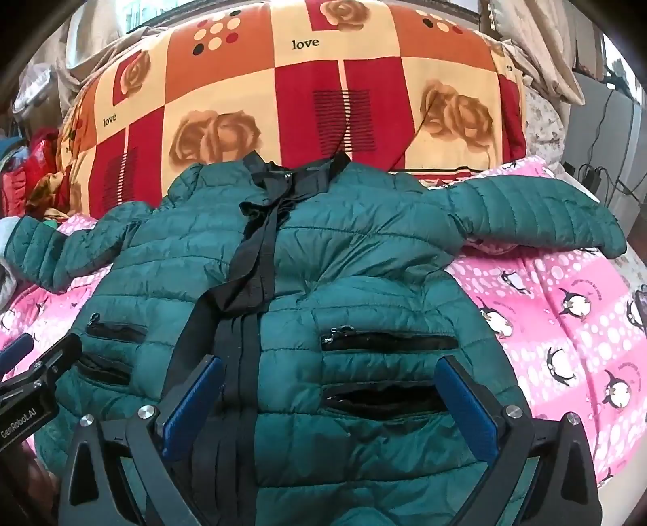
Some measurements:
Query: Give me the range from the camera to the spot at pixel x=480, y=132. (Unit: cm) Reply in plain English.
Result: In this image, the depth of the spot at pixel x=480, y=132 is roughly 38.3 cm.
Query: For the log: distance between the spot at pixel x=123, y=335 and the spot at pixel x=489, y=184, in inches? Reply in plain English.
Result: Between the spot at pixel x=123, y=335 and the spot at pixel x=489, y=184, the distance is 17.9 in.
